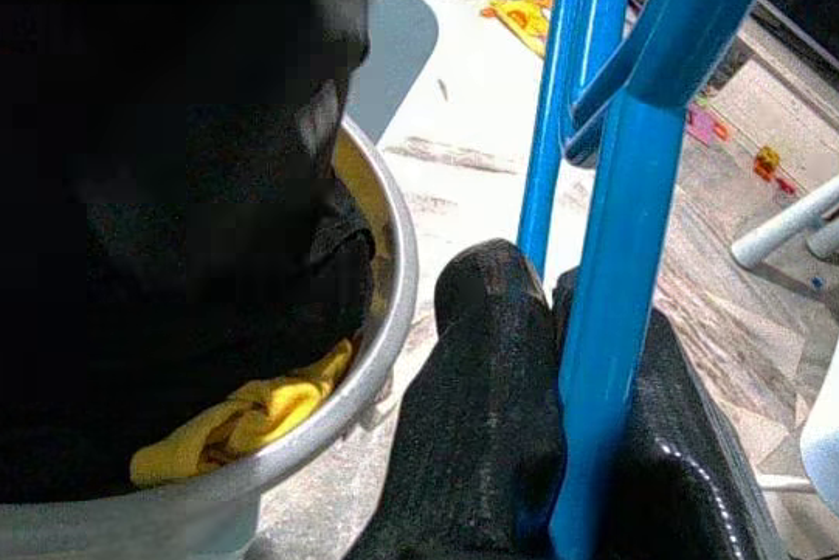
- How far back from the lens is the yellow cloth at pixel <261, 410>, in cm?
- Roughly 25.3 cm from the viewpoint.
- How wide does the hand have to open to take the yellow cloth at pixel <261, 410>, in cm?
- Probably around 2.4 cm.
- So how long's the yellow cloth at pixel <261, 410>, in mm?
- 95 mm.
